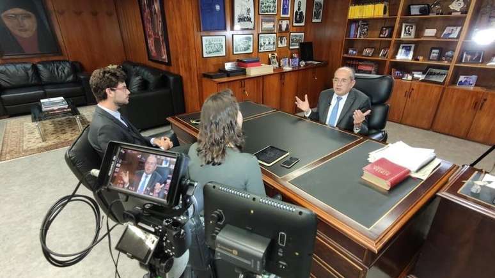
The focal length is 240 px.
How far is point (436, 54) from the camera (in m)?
3.748
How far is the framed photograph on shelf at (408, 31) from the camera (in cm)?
387.7
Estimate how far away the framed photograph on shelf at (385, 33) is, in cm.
410.9
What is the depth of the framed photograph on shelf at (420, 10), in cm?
364.6
